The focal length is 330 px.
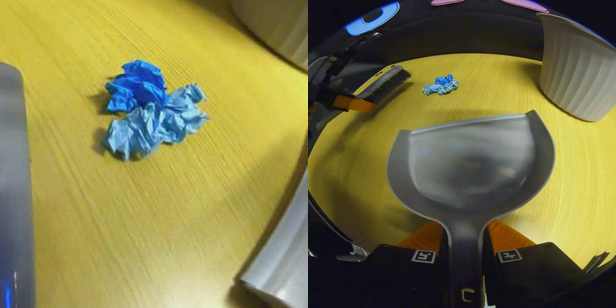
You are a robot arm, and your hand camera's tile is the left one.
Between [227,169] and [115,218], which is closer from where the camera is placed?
[115,218]

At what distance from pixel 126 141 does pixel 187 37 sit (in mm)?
193

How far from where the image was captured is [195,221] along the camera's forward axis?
8.51 inches

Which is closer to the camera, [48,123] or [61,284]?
[61,284]

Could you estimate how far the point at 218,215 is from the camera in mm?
226

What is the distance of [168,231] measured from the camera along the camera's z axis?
205 millimetres

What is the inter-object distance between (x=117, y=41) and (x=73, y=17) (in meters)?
0.06

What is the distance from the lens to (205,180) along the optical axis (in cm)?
23.8

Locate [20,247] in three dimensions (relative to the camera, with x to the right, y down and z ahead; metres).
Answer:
(-0.045, 0.038, 0.100)

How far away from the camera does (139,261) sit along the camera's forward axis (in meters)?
0.19

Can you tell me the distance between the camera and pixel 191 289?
191 millimetres

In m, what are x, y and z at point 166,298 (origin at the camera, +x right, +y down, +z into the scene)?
(0.016, 0.097, 0.181)

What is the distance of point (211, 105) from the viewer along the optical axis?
28.8 cm

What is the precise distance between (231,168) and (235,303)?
11.2 centimetres

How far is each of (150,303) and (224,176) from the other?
0.392ft

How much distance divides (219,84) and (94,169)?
175 mm

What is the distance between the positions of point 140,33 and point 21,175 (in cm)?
25.5

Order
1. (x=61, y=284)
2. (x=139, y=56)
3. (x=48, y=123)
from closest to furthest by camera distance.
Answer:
(x=61, y=284) → (x=48, y=123) → (x=139, y=56)

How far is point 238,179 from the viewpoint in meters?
0.25

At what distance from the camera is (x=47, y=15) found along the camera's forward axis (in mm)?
289

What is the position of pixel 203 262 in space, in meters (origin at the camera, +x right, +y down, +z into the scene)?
(0.038, 0.077, 0.203)

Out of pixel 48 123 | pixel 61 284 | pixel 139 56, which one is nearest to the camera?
pixel 61 284

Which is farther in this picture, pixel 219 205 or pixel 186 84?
pixel 186 84
